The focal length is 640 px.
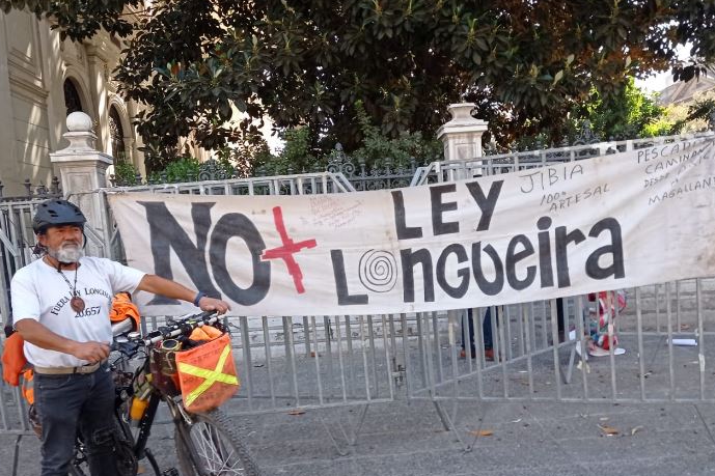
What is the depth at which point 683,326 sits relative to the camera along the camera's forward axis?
768 centimetres

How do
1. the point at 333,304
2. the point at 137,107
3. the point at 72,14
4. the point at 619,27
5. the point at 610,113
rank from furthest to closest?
the point at 137,107, the point at 610,113, the point at 72,14, the point at 619,27, the point at 333,304

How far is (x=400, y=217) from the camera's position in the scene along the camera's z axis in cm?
419

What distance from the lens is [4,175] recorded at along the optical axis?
1194 centimetres

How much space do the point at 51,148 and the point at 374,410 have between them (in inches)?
464

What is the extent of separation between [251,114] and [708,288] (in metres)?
7.21

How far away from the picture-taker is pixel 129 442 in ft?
12.1

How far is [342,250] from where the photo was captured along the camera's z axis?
14.0 feet

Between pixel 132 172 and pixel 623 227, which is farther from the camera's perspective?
pixel 132 172

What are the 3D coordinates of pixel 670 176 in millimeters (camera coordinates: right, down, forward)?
(1935, -377, 3999)

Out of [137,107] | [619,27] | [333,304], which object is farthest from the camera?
[137,107]

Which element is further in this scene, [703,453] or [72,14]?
[72,14]

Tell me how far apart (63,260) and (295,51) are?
5731 mm

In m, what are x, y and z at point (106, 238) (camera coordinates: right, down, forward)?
(-1.82, 0.00, 4.66)

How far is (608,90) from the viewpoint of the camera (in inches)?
334

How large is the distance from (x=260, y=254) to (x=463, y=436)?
6.59 ft

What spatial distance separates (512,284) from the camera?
4.16 meters

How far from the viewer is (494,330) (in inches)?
183

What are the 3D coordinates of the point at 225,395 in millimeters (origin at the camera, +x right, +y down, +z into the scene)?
(-670, 802, 3238)

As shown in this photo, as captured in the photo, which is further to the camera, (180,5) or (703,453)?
(180,5)

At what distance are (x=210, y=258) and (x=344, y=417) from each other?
1.90 metres

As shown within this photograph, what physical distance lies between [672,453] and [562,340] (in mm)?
2986

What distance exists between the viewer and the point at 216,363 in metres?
3.19
